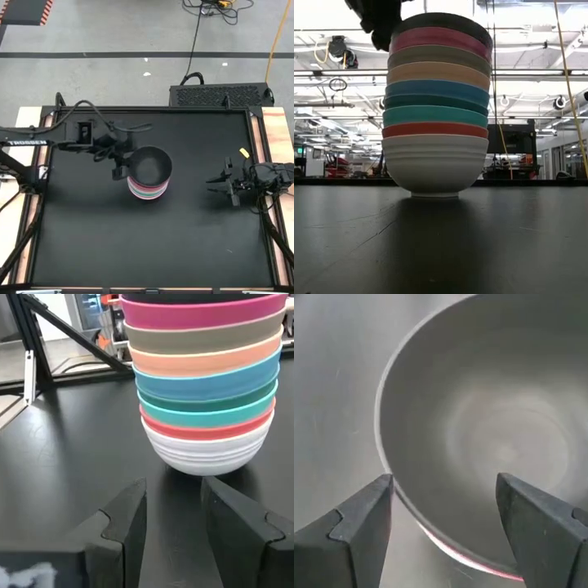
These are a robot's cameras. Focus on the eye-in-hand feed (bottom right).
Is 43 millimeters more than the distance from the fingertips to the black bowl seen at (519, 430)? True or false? false
